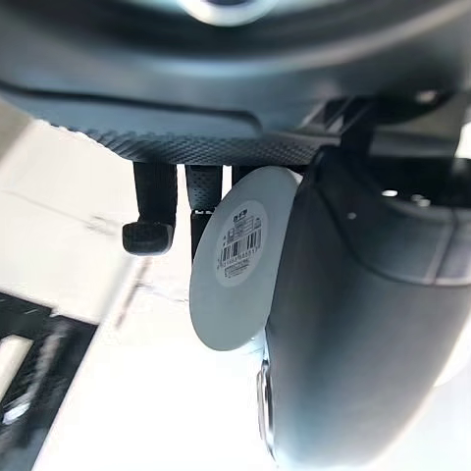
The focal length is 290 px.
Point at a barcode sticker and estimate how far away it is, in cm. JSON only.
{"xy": [242, 235], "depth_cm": 9.6}
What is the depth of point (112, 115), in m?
0.053
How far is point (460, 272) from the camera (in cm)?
4.2
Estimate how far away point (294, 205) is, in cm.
6.0
